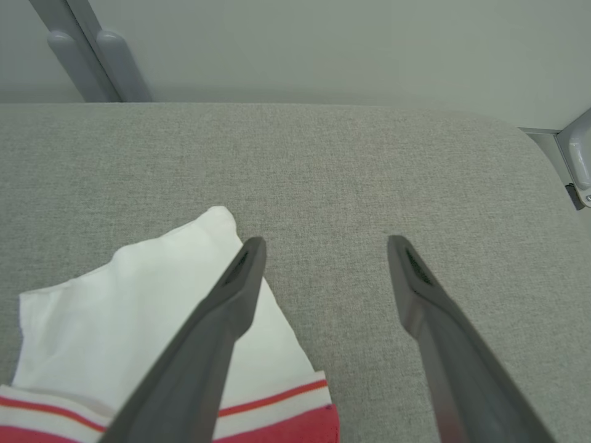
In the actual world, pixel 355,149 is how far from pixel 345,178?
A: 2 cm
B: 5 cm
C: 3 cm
C

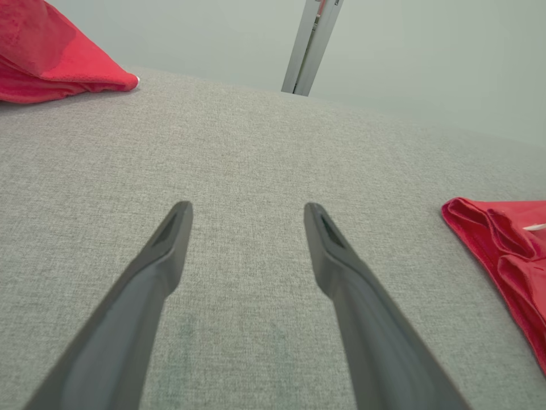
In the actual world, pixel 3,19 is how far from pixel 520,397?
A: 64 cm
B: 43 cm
B

